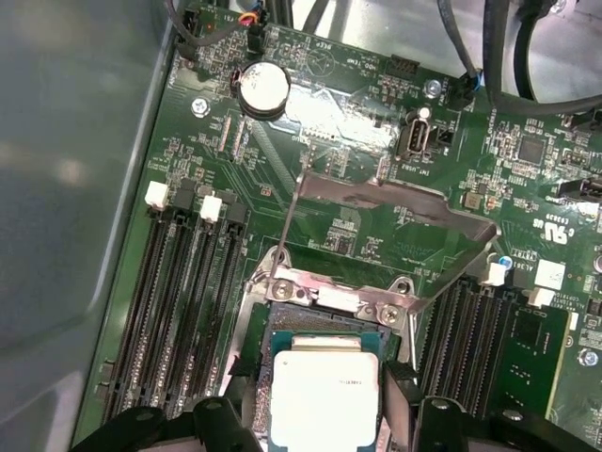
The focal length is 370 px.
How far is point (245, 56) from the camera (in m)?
0.158
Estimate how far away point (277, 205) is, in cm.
15.9
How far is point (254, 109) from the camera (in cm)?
15.4
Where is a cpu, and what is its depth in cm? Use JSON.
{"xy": [324, 399], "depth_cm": 14.5}
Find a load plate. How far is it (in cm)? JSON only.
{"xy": [405, 202], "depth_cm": 16.4}
